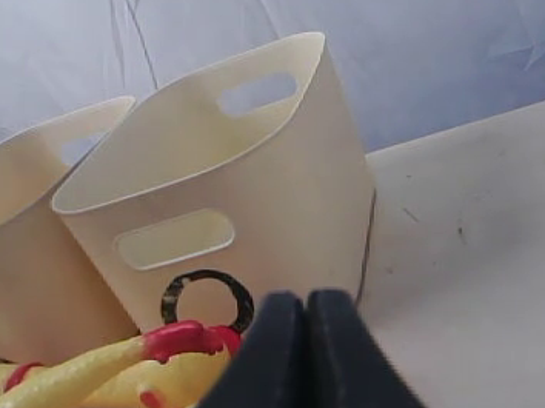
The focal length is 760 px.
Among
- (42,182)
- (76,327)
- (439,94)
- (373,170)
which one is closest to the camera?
(76,327)

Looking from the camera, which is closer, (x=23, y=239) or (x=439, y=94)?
(x=23, y=239)

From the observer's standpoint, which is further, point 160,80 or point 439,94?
point 160,80

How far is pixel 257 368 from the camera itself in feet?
0.304

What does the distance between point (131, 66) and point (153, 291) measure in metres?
0.482

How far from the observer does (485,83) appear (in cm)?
82.4

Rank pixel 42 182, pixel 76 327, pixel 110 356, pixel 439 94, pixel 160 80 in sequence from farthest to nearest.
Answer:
1. pixel 160 80
2. pixel 439 94
3. pixel 42 182
4. pixel 76 327
5. pixel 110 356

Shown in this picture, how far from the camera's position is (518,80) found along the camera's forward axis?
0.815 meters

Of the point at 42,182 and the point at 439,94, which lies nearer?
the point at 42,182

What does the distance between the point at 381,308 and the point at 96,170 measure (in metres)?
0.231

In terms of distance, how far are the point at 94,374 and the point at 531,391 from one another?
0.739 feet

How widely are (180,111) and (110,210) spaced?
23.9 cm

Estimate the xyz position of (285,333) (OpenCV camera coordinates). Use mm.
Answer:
(2, 17, 101)

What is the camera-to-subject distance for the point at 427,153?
682 mm

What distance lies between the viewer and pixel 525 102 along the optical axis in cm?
82.6

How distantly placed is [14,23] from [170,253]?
565 mm

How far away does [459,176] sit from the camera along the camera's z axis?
62.2 cm

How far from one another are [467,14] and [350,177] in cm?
31.6

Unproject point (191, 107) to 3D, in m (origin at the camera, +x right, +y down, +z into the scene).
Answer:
(-0.074, -0.088, 0.690)

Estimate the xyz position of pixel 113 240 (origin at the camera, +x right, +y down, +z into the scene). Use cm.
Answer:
(-9.8, 2.2, 47.5)

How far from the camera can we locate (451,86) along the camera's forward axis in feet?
2.736

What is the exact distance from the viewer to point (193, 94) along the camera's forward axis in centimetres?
68.6

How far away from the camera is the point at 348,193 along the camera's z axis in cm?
55.9
